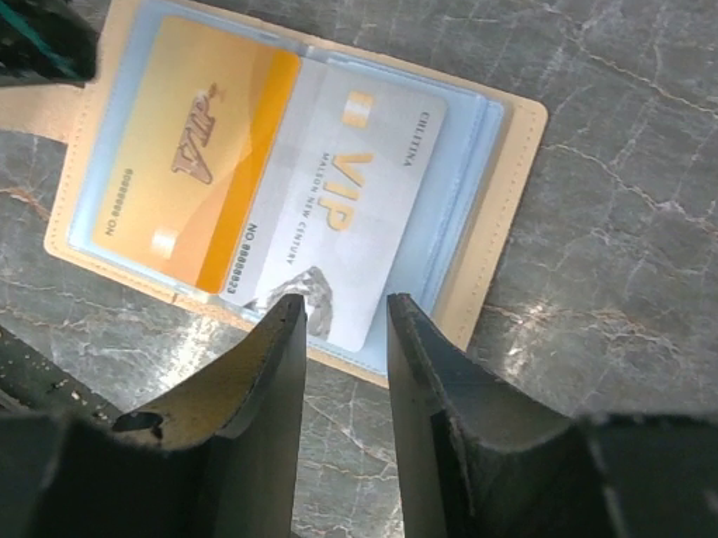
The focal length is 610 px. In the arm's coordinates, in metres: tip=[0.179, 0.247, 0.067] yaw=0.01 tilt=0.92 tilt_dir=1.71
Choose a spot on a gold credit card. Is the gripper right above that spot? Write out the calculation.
Gold credit card: pixel (219, 79)
Where the gripper would land: (374, 292)
Error right in the image ≈ -0.053 m
Error up in the image ≈ 0.074 m
Image right, in the arm's axes = (cos(yaw), sin(yaw)) = (cos(0.01), sin(0.01)) = (1.000, 0.010)
Image up, in the arm's axes = (-sin(yaw), cos(yaw)) = (-0.010, 1.000)
Move = error right × image right + error up × image up = -0.053 × (1.000, 0.010) + 0.074 × (-0.010, 1.000) = (-0.054, 0.073) m
New position = tip + move = (0.179, 0.247) + (-0.054, 0.073) = (0.125, 0.320) m
Length of the move = √((-0.054)² + 0.073²) = 0.091 m
Lined up (within 0.02 m)? 0.091 ≥ 0.02, so no
